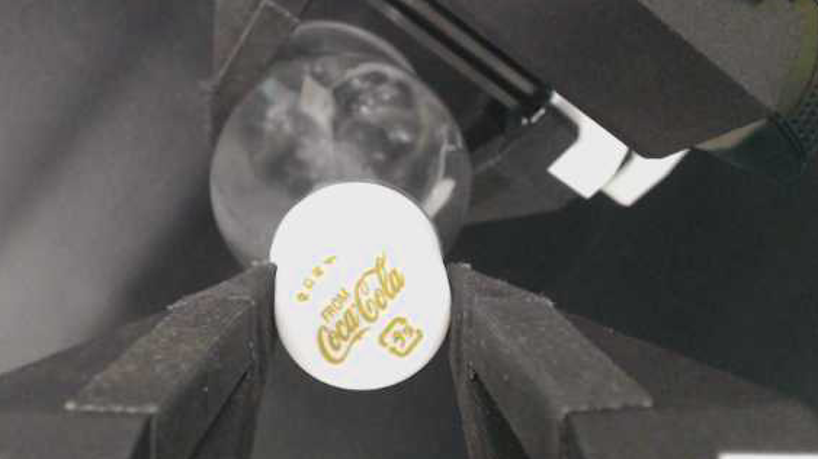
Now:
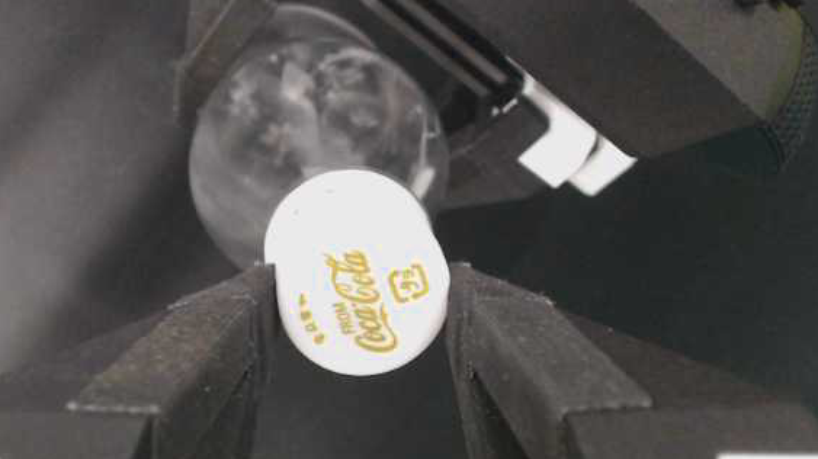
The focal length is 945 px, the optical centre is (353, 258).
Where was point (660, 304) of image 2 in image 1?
[705, 312]
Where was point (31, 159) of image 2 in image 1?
[68, 182]
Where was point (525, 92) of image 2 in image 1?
[553, 101]
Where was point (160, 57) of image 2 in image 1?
[191, 78]
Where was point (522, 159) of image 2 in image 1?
[551, 169]
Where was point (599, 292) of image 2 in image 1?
[641, 302]
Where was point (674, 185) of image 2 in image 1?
[716, 190]
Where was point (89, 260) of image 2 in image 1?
[127, 280]
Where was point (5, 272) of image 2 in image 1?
[46, 294]
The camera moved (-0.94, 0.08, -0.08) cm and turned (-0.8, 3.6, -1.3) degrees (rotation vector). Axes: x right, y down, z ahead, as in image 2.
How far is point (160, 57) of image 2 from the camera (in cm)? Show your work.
In image 1: (191, 78)
Lens distortion: small
Corrected for the turn = (191, 78) rotated by (0.8, -3.6, 1.3) degrees = (133, 58)
Disparity in x = 133 - 160 = -27 px
Pixels from centre = 133 - 353 = -220 px
Depth = (focal length * move right - pixels from centre * move ahead) / disparity = (945 * (-0.94) - (-220) * (-0.08)) / (-27) = (-888.3 - 17.6) / (-27) = -905.9 / (-27) = 33.6 cm
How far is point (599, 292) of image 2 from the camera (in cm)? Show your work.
In image 1: (641, 302)
Lens distortion: small
Corrected for the turn = (641, 302) rotated by (0.8, -3.6, 1.3) degrees = (576, 294)
Disparity in x = 576 - 599 = -23 px
Pixels from centre = 576 - 353 = 223 px
Depth = (focal length * move right - pixels from centre * move ahead) / disparity = (945 * (-0.94) - 223 * (-0.08)) / (-23) = (-888.3 - (-17.84)) / (-23) = -870.46 / (-23) = 37.8 cm
